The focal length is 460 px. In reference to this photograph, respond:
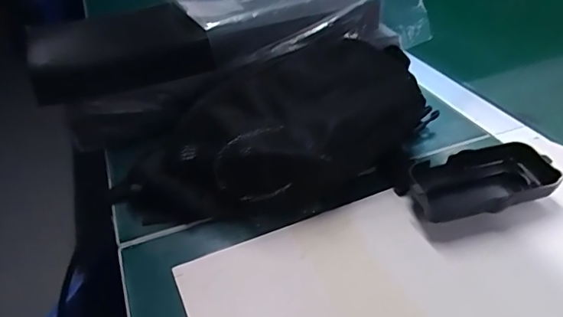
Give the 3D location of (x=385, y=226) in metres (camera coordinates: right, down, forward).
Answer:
(0.079, 0.051, 0.352)

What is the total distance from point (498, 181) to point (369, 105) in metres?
0.119

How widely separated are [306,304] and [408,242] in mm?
93

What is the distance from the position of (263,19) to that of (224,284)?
0.258 m

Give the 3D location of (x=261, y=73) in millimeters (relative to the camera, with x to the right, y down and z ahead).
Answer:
(-18, -74, 404)

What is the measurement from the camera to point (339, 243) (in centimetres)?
33.7

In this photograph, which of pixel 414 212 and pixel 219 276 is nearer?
pixel 219 276

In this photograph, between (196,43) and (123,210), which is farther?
(196,43)

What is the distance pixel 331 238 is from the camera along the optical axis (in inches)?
13.44

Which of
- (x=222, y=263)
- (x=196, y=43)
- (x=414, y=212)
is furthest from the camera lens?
(x=196, y=43)

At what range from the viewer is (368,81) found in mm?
407

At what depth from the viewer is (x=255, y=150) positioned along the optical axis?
36.9 centimetres

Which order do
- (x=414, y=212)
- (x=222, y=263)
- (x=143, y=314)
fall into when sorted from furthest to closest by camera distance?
(x=414, y=212) → (x=222, y=263) → (x=143, y=314)

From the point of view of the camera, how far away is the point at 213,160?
1.233ft

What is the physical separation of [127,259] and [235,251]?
0.260 ft

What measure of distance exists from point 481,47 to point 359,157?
182.8 cm

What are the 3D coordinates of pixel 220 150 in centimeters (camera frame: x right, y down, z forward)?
(-4.9, -0.6, 37.4)

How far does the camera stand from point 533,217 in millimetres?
339

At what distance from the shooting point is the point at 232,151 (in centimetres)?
37.0

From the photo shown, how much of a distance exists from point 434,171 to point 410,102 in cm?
6.8

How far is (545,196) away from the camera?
13.82 inches

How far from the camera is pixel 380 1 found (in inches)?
19.85

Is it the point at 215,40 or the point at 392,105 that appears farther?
the point at 215,40
